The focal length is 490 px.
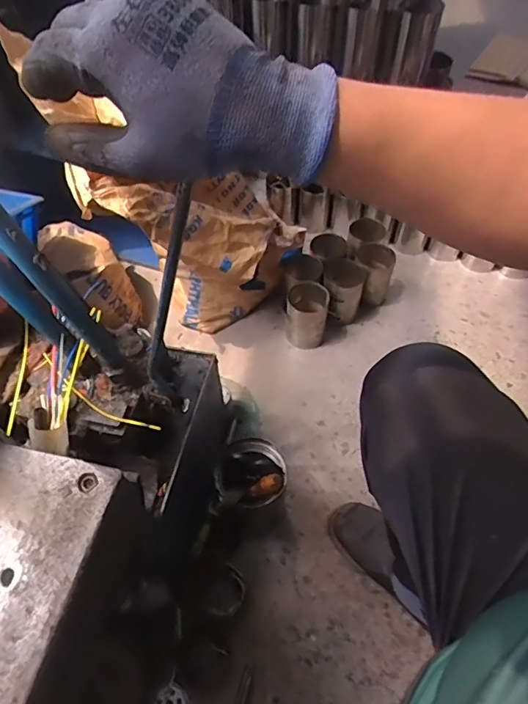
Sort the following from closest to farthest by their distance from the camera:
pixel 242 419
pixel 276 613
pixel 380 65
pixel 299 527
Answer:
pixel 276 613 → pixel 299 527 → pixel 242 419 → pixel 380 65

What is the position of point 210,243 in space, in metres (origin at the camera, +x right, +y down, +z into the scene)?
(-0.102, -0.209, 0.939)

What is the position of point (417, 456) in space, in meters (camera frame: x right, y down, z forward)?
(0.146, 0.099, 0.465)

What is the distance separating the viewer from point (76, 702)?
24.38 inches

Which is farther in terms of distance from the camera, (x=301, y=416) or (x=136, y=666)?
(x=301, y=416)

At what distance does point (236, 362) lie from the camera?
1.093 m

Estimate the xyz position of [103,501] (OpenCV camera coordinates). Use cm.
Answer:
(-15.8, 14.8, 48.2)

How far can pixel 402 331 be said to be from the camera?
3.836 feet

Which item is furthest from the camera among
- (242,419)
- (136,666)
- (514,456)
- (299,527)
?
(242,419)

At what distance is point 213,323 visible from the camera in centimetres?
115.9

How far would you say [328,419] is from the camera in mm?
1013

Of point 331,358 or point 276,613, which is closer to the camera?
point 276,613

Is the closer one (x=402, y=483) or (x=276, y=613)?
(x=402, y=483)

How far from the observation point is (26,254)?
0.473 metres

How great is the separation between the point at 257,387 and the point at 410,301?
45.3 centimetres

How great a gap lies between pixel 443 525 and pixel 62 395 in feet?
1.542

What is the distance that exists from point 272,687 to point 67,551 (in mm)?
477

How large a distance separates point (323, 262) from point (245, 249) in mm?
232

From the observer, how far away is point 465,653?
39.6cm

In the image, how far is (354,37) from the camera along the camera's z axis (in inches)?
47.98

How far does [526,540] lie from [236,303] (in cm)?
81.9

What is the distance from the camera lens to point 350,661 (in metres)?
0.765

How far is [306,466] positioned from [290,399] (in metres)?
0.153
